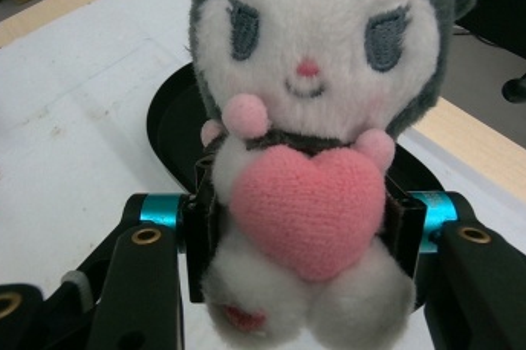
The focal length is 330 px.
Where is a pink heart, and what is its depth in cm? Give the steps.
Position in the image: (306, 207)
Edges: (252, 162), (369, 240)
Size in pixels = √((369 − 252)² + (240 − 162)²) = 141 px
Real size ≈ 2.9 cm
Distance from the camera = focal length × real size / size in pixels = 330 × 2.9 / 141 = 6.8 cm
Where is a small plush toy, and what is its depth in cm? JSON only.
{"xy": [317, 54], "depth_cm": 6.5}
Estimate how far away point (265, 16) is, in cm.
6.4
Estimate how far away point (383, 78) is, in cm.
6.8
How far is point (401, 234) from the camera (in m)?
0.080
